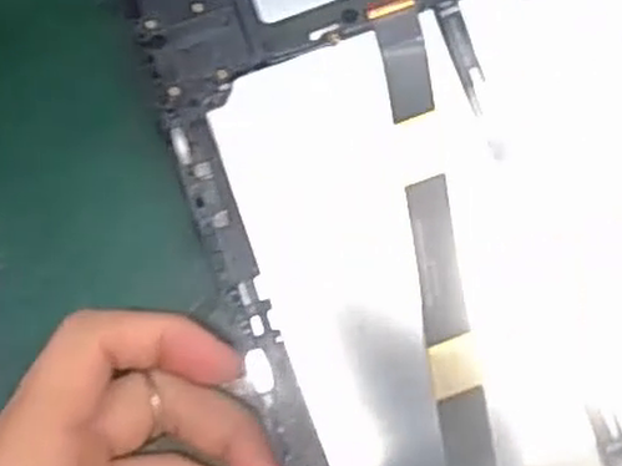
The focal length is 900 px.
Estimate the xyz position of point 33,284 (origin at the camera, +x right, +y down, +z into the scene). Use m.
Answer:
(-0.088, 0.017, 0.288)

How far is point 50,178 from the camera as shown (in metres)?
0.295

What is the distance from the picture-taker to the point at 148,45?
0.879 feet

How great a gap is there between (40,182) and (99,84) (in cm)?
3.8

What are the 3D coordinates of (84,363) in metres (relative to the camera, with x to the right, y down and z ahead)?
(-0.060, 0.035, 0.240)

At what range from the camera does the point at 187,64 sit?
0.876ft

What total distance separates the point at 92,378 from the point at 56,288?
5.4 cm

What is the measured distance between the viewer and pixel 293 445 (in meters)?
0.255

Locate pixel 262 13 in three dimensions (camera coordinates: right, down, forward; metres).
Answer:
(-0.014, -0.065, 0.269)

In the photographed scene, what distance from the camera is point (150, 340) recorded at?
0.254 metres

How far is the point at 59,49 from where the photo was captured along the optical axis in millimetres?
304

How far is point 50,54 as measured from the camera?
304 mm

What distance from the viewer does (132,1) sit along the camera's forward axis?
27.1cm

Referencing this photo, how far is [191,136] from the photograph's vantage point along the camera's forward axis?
26.4 centimetres
